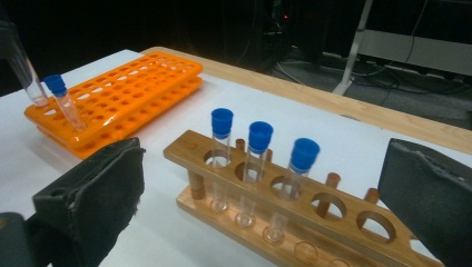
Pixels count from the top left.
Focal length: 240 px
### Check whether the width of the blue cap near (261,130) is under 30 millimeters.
yes

